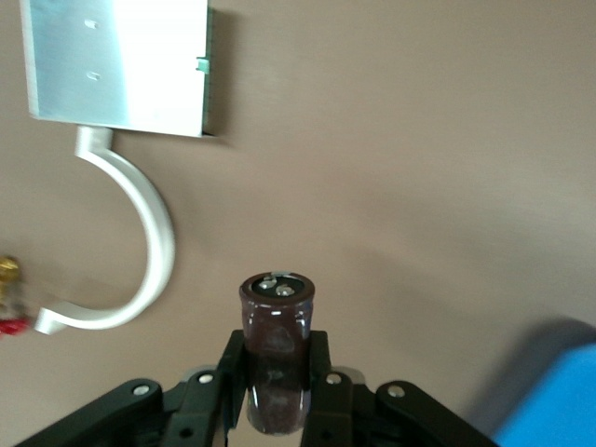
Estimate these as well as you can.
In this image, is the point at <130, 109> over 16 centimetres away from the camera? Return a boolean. true
